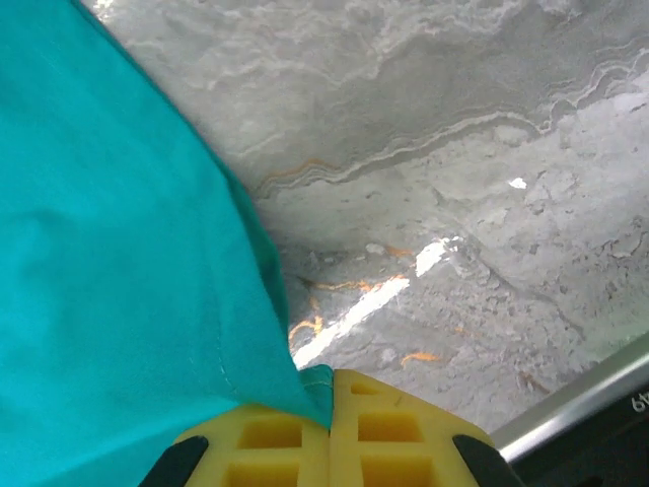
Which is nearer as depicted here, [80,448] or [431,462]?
[431,462]

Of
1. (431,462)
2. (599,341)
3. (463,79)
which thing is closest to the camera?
(431,462)

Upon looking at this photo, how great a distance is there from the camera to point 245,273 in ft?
0.421

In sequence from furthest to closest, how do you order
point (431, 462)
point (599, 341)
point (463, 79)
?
1. point (599, 341)
2. point (463, 79)
3. point (431, 462)

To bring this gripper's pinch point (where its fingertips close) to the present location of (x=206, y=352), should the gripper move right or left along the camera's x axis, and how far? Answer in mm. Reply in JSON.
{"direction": "left", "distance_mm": 44}

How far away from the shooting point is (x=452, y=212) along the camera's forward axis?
0.420 feet

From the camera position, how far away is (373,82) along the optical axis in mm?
118

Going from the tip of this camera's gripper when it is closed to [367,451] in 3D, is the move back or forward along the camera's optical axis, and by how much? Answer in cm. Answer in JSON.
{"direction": "back", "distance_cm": 3.4}

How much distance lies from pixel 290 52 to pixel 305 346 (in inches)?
3.87

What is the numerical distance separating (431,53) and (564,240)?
0.074m

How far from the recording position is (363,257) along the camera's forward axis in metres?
0.134

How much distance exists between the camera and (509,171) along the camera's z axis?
0.405ft

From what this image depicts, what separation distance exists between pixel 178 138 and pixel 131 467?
0.134 m

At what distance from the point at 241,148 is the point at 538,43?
0.093m

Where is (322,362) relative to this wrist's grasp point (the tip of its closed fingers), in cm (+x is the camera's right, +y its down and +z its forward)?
(-0.2, 0.8, 5.3)

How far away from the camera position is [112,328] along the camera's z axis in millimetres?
142

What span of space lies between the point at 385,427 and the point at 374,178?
0.077m

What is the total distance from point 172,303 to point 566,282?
13.5cm

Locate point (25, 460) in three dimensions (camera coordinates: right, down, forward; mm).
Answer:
(-121, 87, 158)

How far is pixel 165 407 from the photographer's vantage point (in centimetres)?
15.1

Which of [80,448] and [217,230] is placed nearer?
[217,230]

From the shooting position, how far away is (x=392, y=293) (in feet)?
0.450

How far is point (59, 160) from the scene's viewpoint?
0.126 m

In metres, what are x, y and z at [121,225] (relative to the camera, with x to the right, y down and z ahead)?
(-0.068, -0.006, 0.131)

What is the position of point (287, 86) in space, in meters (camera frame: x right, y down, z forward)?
(-0.012, -0.048, 0.119)

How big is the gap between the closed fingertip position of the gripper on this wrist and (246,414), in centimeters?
2.7
